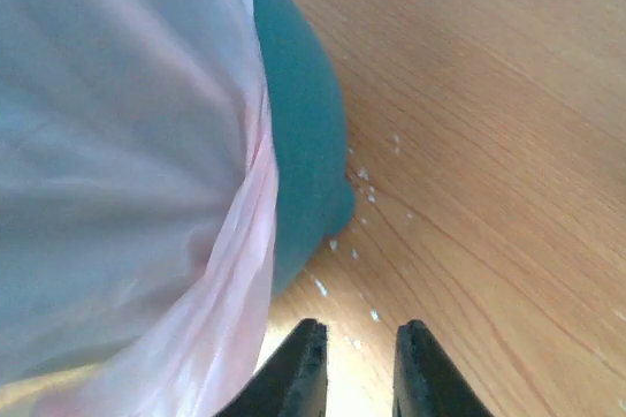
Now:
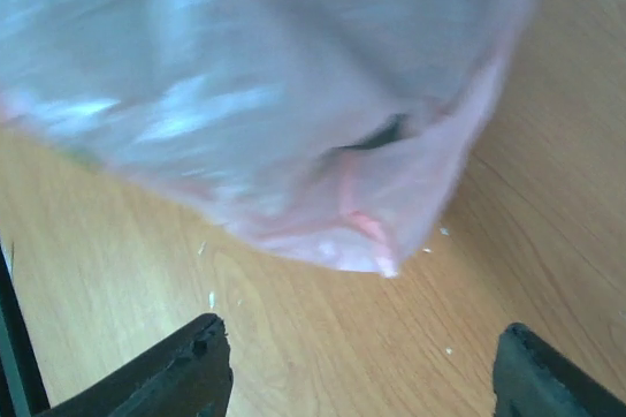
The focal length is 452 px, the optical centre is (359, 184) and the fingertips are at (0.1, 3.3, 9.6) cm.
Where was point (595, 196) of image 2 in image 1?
[570, 230]
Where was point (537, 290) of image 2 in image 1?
[501, 384]
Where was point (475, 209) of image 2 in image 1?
[409, 278]
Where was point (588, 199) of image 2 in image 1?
[560, 237]
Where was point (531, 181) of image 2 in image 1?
[476, 224]
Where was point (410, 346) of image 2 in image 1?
out of view
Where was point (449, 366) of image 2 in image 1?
out of view
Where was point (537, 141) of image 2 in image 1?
[480, 161]
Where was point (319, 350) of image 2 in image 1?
out of view
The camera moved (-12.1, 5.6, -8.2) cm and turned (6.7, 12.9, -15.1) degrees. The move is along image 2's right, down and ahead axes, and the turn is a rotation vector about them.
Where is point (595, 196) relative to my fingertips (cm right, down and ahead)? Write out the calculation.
Match in image 1: (570, 230)
Lens distortion: small
Without the rotation = (570, 230) rotated by (-6.7, -12.9, 15.1) degrees = (436, 317)
Parallax in x = 436 − 595 = -159 px
Pixels from centre = 436 − 359 = 77 px
Depth = (focal length × move right − pixels from centre × move ahead) / parallax = (452 × (-12.1) − 77 × (-8.2)) / (-159) = (-5469.2 − (-631.4)) / (-159) = -4837.8 / (-159) = 30.4 cm
Right of the camera = (x − centre x) × depth / focal length = (595 − 359) × 30.4 / 452 = 15.9 cm
Down from the camera = (y − centre y) × depth / focal length = (196 − 184) × 30.4 / 452 = 0.8 cm
Offset = (right, down, depth) − fingertips = (15.9, 0.8, 30.4) − (0.1, 3.3, 9.6) = (15.8, -2.5, 20.8) cm
Would the fingertips close on that exact spot? no
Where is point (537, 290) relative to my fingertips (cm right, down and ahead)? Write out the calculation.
Match in image 1: (501, 384)
Lens distortion: small
Without the rotation = (501, 384) rotated by (-6.7, -12.9, 15.1) degrees = (337, 461)
Parallax in x = 337 − 537 = -200 px
Pixels from centre = 337 − 359 = -22 px
Depth = (focal length × move right − pixels from centre × move ahead) / parallax = (452 × (-12.1) − (-22) × (-8.2)) / (-200) = (-5469.2 − 180.4) / (-200) = -5649.6 / (-200) = 28.2 cm
Right of the camera = (x − centre x) × depth / focal length = (537 − 359) × 28.2 / 452 = 11.1 cm
Down from the camera = (y − centre y) × depth / focal length = (290 − 184) × 28.2 / 452 = 6.6 cm
Offset = (right, down, depth) − fingertips = (11.1, 6.6, 28.2) − (0.1, 3.3, 9.6) = (11.0, 3.3, 18.6) cm
Would the fingertips close on that exact spot? no
